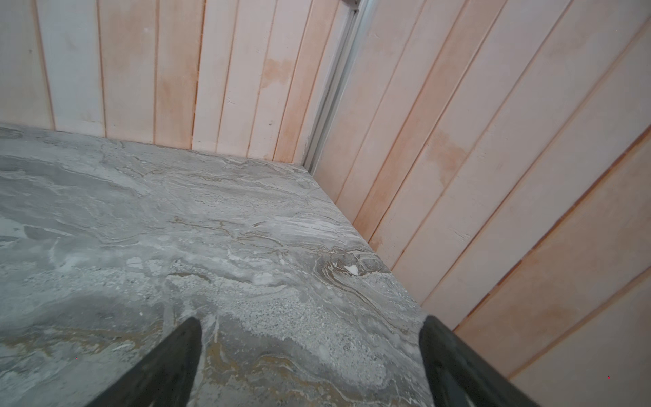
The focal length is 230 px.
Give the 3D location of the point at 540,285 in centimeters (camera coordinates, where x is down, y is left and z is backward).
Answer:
(8.9, -25.6, -25.7)

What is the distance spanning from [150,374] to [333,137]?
0.554 meters

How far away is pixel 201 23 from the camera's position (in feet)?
1.257

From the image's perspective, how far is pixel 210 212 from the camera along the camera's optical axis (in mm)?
324

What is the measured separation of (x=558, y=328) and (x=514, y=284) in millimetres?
49

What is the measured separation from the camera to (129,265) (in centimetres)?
21.9

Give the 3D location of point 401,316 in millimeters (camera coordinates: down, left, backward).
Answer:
(136, -110, -288)

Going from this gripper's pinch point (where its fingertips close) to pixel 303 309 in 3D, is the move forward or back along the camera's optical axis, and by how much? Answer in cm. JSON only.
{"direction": "forward", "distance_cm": 15.1}

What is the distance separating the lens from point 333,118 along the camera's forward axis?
55.5 centimetres

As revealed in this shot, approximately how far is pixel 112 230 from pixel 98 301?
0.084 metres

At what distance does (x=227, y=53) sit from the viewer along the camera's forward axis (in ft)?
1.367

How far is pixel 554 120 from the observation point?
0.827 feet

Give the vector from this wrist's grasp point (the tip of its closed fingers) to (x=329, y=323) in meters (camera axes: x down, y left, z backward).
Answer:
(0.071, -0.015, -0.149)

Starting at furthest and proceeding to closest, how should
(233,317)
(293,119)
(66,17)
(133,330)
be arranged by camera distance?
(293,119)
(66,17)
(233,317)
(133,330)

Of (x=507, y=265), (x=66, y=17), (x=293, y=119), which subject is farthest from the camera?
(x=293, y=119)

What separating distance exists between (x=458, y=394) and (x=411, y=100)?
0.412 meters

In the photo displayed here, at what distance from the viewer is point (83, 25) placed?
332 mm

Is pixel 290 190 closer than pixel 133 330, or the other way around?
pixel 133 330

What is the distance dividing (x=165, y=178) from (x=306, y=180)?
0.920ft

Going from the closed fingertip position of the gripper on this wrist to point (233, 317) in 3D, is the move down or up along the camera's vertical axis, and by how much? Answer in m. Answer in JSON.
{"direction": "down", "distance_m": 0.050}

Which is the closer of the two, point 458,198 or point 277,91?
point 458,198

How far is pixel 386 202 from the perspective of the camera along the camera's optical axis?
0.434 meters

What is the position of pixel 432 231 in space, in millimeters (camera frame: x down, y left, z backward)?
(44, -187, -361)

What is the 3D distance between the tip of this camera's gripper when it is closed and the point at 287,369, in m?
0.131

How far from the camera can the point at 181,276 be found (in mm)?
228

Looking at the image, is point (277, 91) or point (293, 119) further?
point (293, 119)

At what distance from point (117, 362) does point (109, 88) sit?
40.4cm
